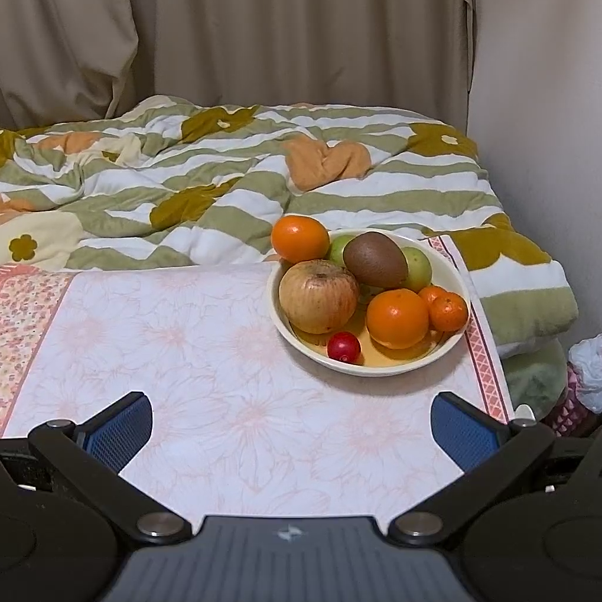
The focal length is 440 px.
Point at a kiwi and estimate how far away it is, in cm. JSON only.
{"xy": [375, 260], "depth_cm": 38.9}
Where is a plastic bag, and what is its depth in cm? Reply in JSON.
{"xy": [601, 361], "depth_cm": 66.5}
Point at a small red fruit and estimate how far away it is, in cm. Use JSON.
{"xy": [342, 345], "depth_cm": 37.8}
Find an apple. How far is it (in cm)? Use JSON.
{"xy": [417, 263], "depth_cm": 41.7}
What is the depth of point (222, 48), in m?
1.328
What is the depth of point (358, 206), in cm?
91.3
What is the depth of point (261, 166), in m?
0.941
